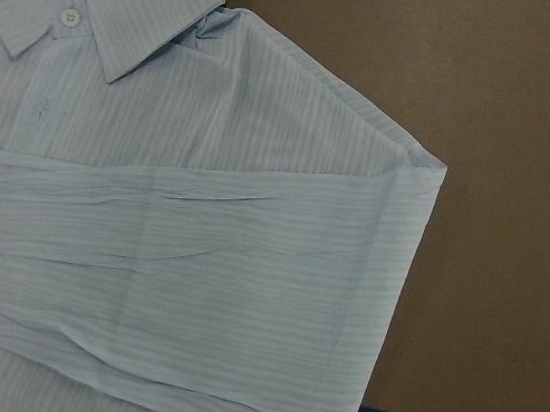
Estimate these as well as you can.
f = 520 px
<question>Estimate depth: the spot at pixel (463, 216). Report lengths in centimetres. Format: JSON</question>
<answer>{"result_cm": 33.9}</answer>
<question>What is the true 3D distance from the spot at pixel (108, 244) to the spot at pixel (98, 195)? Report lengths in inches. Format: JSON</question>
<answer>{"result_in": 1.3}</answer>
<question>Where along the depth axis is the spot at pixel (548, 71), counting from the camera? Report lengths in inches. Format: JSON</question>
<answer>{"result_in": 13.9}</answer>
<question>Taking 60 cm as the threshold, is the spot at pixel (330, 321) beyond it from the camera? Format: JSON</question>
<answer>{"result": false}</answer>
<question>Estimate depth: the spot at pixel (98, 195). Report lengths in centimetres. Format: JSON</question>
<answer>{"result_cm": 33.6}</answer>
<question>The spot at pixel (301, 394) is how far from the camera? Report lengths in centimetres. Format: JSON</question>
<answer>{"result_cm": 31.3}</answer>
